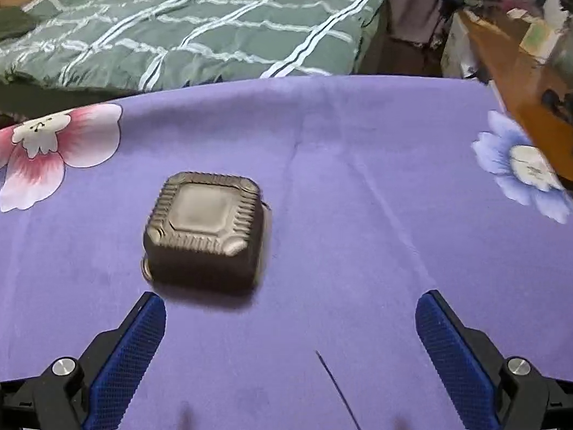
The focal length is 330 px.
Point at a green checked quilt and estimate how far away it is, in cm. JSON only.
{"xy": [180, 24], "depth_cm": 89.8}
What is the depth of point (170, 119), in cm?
24.5
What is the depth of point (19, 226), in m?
0.183
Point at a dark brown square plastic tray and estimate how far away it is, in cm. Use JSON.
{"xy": [205, 243], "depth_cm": 16.0}
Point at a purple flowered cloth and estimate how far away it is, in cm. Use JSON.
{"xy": [344, 175], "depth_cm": 23.3}
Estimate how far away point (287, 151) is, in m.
0.244
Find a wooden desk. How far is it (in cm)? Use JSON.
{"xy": [523, 89], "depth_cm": 85.5}
